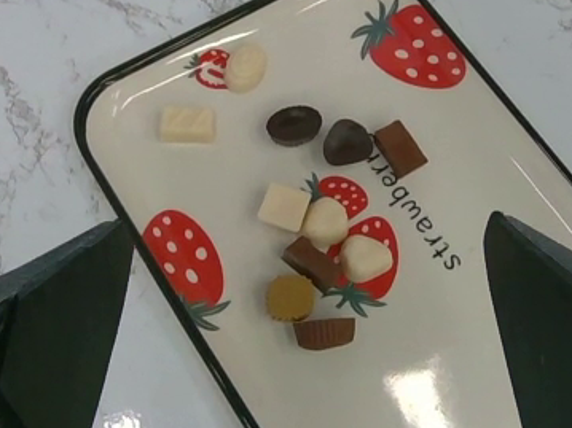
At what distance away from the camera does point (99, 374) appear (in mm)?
133

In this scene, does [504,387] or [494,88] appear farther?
[494,88]

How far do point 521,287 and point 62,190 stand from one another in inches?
13.30

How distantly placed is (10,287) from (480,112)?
0.389 m

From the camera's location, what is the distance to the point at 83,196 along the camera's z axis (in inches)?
15.85

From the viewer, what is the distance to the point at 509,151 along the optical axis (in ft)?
1.409

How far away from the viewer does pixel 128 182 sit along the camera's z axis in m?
0.404

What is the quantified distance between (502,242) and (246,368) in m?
0.263

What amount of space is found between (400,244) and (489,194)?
7.3 cm

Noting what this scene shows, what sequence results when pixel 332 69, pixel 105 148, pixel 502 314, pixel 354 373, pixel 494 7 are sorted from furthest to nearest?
pixel 494 7
pixel 332 69
pixel 105 148
pixel 354 373
pixel 502 314

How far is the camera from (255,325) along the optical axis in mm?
385

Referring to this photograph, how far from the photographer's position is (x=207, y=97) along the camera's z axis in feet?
1.395

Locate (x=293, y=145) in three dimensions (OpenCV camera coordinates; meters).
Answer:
(0.006, -0.046, 0.416)

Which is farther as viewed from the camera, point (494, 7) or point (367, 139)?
point (494, 7)

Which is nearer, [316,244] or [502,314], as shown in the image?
[502,314]

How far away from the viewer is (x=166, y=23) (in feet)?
1.456

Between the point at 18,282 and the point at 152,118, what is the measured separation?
323 mm

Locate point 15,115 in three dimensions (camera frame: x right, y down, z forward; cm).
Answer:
(-17.9, -6.6, 41.4)

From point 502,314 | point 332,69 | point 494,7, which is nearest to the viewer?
point 502,314

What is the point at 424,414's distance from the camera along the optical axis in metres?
0.378

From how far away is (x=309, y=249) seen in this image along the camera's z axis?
38.2cm

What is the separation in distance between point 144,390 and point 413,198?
0.205 meters

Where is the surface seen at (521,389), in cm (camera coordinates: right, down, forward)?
(4.8, 3.5, 12.7)
